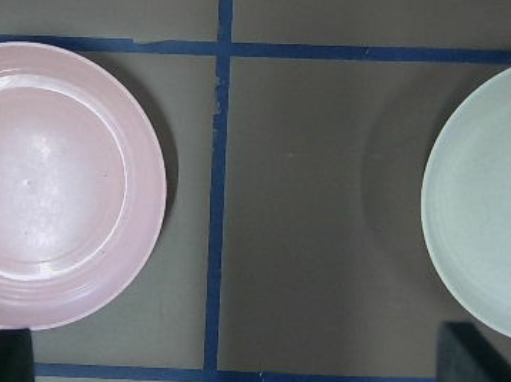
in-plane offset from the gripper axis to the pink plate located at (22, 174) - Left by 13.0cm, down by 3.2cm.
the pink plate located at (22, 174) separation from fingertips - 34.7cm.
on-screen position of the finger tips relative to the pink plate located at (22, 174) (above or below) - Below.
